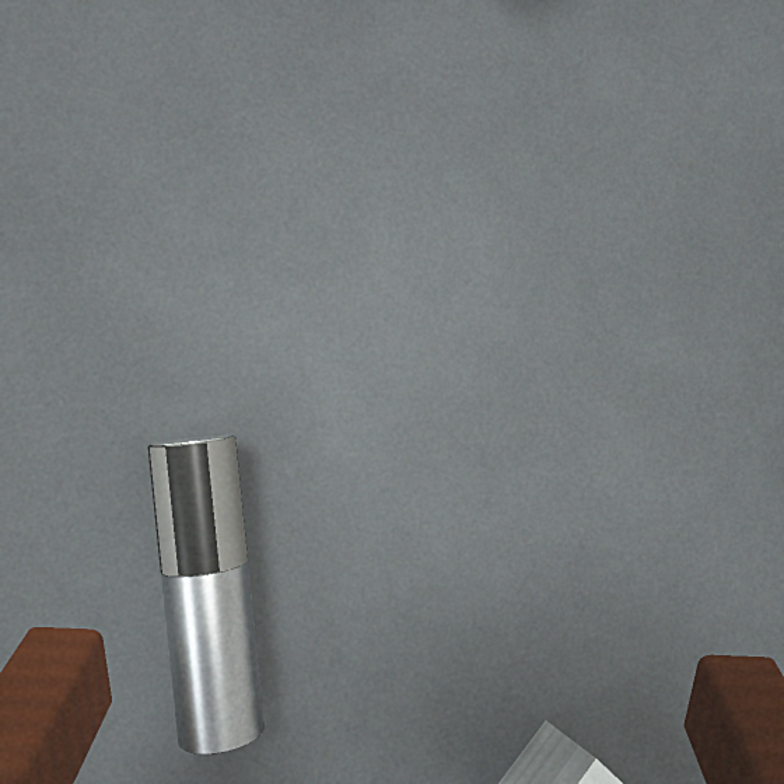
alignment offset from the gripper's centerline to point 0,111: 0.067m left, 0.058m up
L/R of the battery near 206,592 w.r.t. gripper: Left
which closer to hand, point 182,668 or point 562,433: Point 182,668
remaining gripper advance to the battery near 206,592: 0.030m
